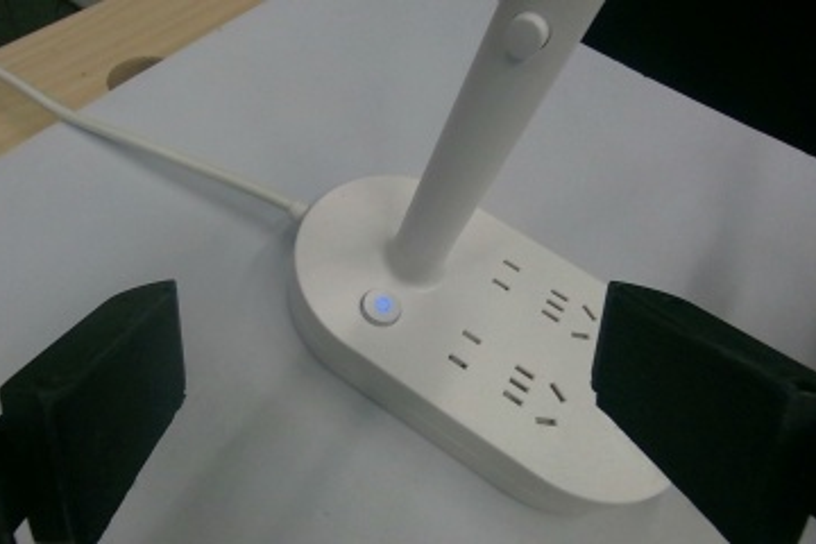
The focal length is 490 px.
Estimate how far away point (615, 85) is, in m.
0.363
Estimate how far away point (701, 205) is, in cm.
30.8
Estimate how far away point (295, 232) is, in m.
0.247
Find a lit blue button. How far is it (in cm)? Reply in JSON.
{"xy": [381, 307], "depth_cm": 19.5}
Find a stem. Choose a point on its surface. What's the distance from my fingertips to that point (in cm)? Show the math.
Where the fingertips would meet: at (384, 304), depth ≈ 11.4 cm
Stem: at (463, 146), depth ≈ 14.6 cm
Ahead = object depth − fingertip depth = 14.6 − 11.4 = 3.2 cm
Right of the fingertips ≈ 2.6 cm
Down from the fingertips ≈ -4.5 cm
Straight-line distance = √(ahead² + right² + down²) = √(3.2² + 2.6² + (-4.5)²) = 6.1 cm
